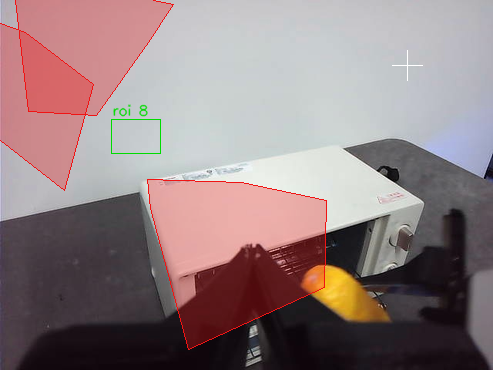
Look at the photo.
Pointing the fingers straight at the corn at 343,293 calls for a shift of 6.8 cm to the right and 10.0 cm down.
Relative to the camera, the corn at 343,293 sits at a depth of 26.8 cm.
